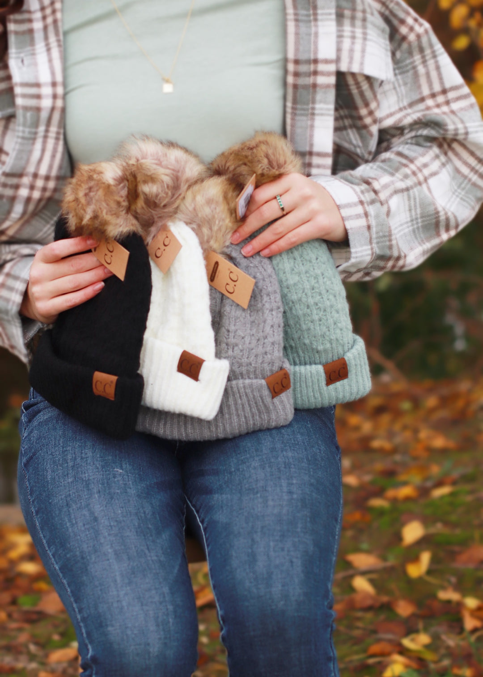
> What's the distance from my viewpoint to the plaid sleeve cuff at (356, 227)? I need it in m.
Approximately 1.278 metres
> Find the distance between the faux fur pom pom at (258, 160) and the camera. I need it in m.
Approximately 1.228 metres
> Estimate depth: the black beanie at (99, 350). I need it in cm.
Approximately 115.2 centimetres
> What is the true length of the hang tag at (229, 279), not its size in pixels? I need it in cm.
Approximately 7.1 centimetres
